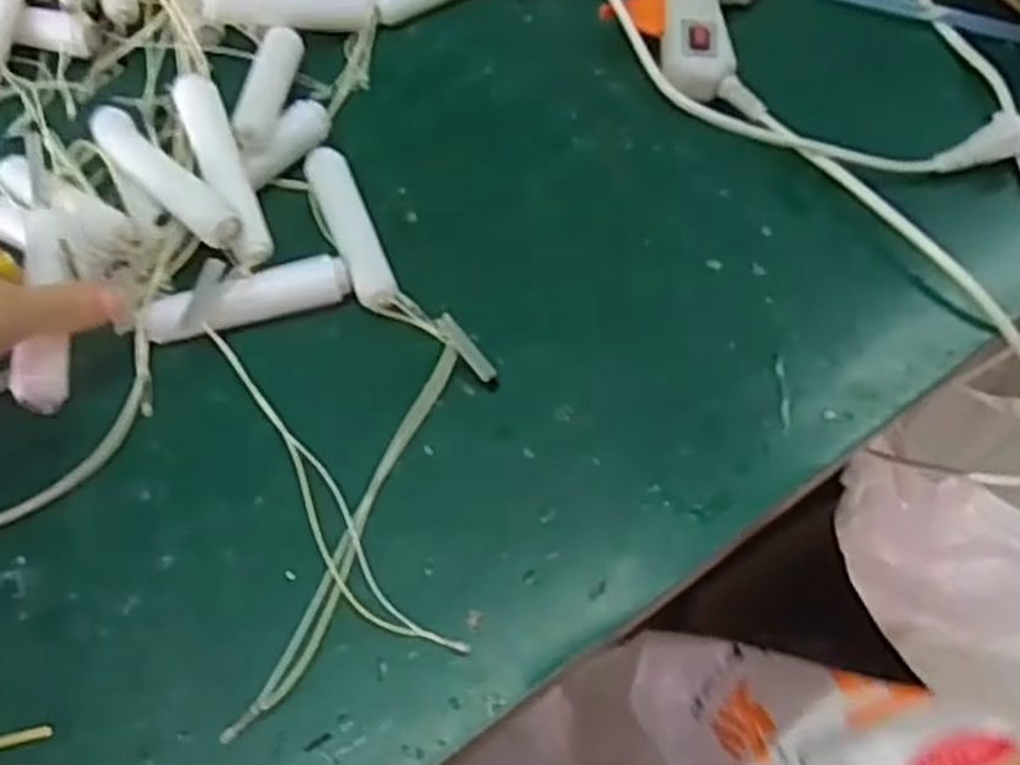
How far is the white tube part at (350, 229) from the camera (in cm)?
43.5
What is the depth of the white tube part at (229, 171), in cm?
42.4
